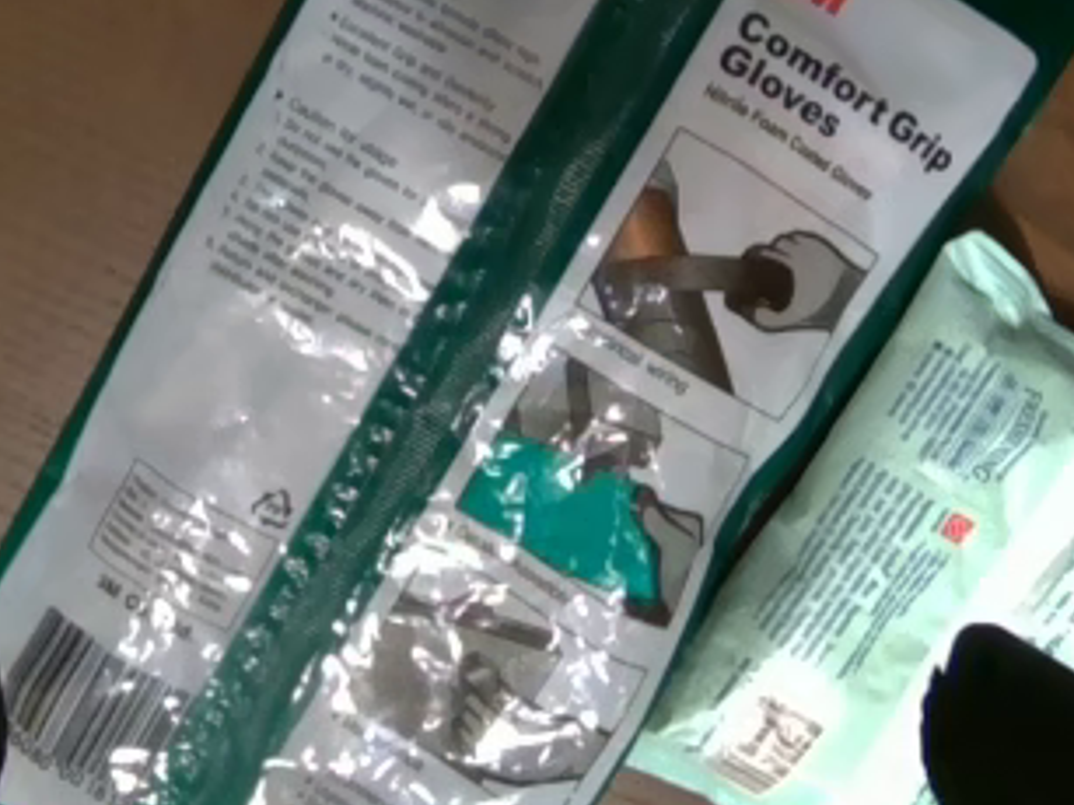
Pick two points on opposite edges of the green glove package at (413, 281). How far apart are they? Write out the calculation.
Actual span ≈ 12.8 cm
Opposite edges: (212, 159), (765, 495)
Span in pixels = √((765 − 212)² + (495 − 159)²) = 647 px
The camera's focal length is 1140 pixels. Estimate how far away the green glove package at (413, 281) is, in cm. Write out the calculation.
Distance = focal length × actual span ÷ span in pixels = 1140 × 12.8 ÷ 647 = 22.6 cm
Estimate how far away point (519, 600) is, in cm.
22.6
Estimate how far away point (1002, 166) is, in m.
0.229
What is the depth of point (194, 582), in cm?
23.2
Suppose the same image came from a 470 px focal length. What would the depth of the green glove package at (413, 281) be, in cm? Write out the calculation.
Distance = focal length × actual span ÷ span in pixels = 470 × 12.8 ÷ 647 = 9.3 cm
